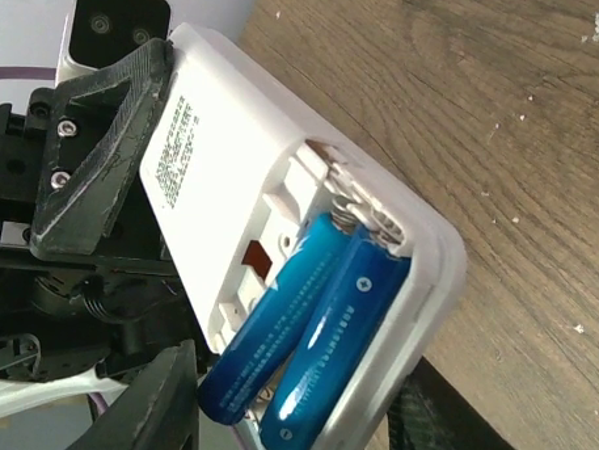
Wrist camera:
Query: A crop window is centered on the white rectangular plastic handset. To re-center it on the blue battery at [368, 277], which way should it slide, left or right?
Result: Right.
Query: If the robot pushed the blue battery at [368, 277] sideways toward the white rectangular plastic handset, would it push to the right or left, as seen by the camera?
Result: Left.
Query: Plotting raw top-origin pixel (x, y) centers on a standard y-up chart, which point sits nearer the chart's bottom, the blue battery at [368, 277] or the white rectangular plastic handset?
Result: The white rectangular plastic handset.
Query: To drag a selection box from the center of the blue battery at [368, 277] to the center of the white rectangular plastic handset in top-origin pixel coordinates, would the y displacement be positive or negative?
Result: Negative.
